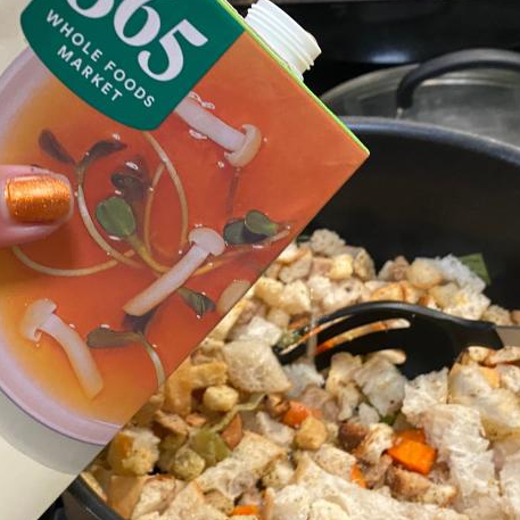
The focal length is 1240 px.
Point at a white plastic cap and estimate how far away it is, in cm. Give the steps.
Position in the image: (283, 35)
Edge pixels: (252, 5), (312, 64)
Apparent size = sqrt((312 - 252)^2 + (64 - 5)^2) = 84 px
Actual size ≈ 3.0 cm
Distance = focal length * actual size / apparent size = 1240 * 3.0 / 84 = 44.3 cm
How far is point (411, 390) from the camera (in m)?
0.667
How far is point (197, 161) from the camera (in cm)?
43.8
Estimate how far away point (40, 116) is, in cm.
42.6
